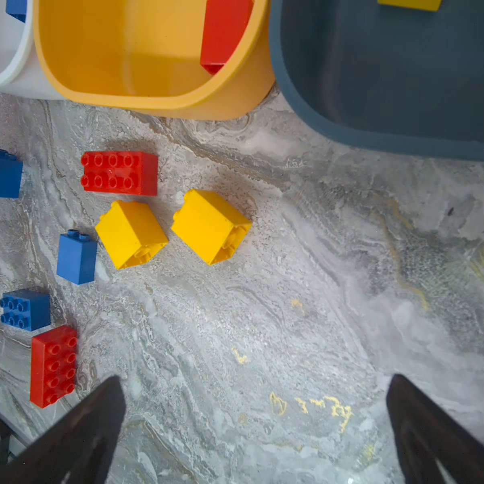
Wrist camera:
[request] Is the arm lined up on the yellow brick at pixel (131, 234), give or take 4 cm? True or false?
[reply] false
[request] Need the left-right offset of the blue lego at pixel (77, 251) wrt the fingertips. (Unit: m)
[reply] left 0.158 m
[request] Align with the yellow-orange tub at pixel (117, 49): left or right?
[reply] left
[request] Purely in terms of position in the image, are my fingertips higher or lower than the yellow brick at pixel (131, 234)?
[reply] lower
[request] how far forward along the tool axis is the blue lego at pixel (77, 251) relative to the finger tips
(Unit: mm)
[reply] about 157 mm
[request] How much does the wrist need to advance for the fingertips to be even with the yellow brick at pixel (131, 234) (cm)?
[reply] about 12.2 cm
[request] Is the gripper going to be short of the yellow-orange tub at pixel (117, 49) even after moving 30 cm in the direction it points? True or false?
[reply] false
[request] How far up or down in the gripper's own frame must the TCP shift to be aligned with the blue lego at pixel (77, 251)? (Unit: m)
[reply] down 0.037 m
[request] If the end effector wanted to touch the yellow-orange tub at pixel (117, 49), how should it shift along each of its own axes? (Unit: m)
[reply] left 0.107 m, up 0.115 m and forward 0.201 m
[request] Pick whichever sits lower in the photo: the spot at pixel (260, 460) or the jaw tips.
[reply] the spot at pixel (260, 460)
